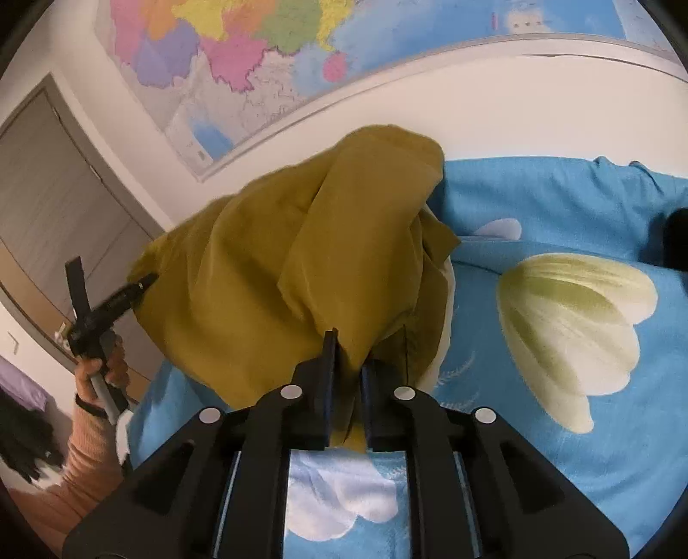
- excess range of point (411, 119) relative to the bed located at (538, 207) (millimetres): 31
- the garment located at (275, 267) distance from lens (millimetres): 161
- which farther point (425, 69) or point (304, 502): point (425, 69)
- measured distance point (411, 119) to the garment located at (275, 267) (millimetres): 186
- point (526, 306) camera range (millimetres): 151
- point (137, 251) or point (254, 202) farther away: point (137, 251)
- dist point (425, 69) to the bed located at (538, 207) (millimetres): 153
